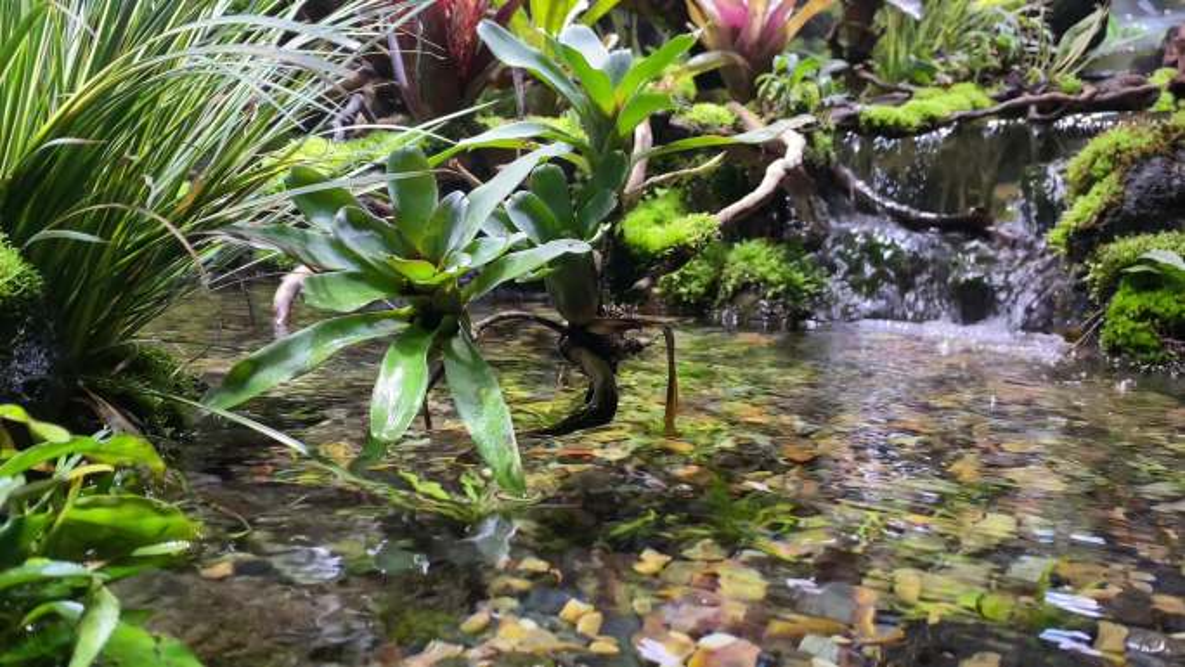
- camera to the mossy rock located at 745,276 distance pls
(1) 0.936 m (2) 0.578 m (3) 1.515 m
- 1
- For the log: distance between the driftwood located at 1038,103 and the mossy rock located at 745,276?
(1) 0.768 m (2) 0.301 m (3) 0.481 m
- 2
- At what distance from the camera does the driftwood located at 1038,103 appear?
(1) 4.050 m (2) 1.595 m (3) 1.001 m (4) 2.541 m
- 3
- For this image, determine the depth of the spot at pixel 1062,4.
(1) 1.320 m (2) 0.506 m (3) 0.313 m (4) 0.817 m
- 1
